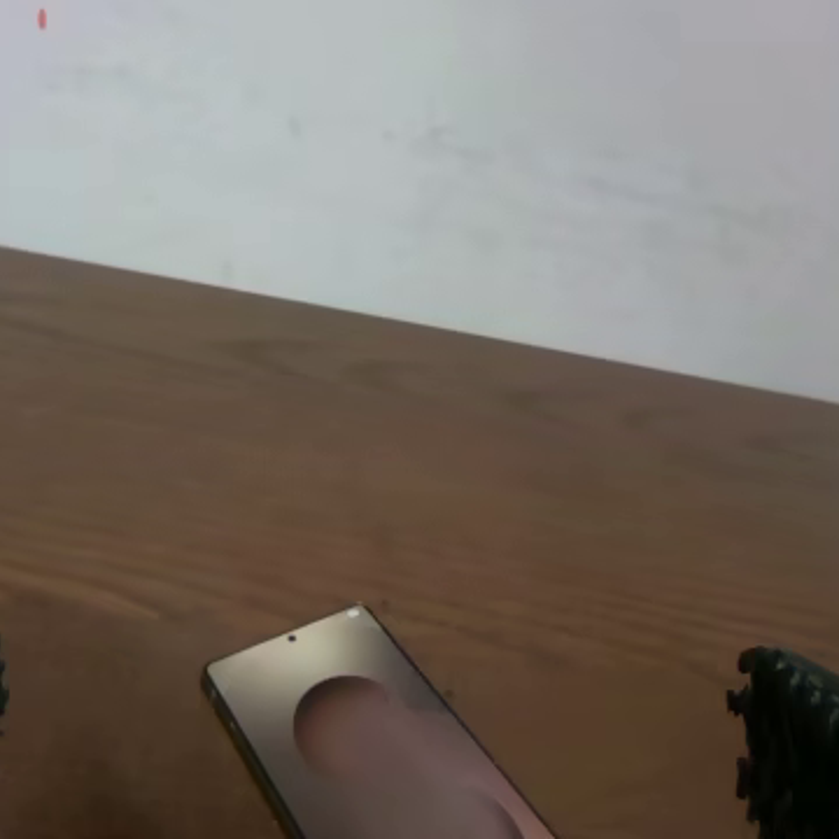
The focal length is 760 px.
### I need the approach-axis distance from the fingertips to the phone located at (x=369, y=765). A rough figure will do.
Looking down the gripper's axis, the fingertips are behind the phone located at (x=369, y=765) by 11 cm.

